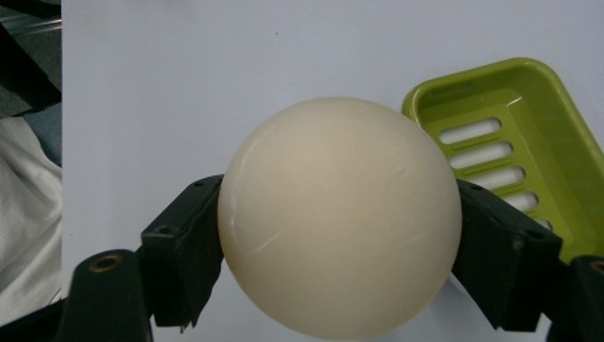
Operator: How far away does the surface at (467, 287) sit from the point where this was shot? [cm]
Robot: 8.2 centimetres
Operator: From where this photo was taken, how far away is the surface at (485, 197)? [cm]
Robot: 8.3 centimetres
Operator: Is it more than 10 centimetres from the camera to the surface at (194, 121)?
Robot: Yes
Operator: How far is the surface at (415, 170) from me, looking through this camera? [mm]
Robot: 77 millimetres
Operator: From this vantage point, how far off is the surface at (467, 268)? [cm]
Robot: 8.2 centimetres
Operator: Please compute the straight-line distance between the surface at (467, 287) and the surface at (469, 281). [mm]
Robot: 2 millimetres
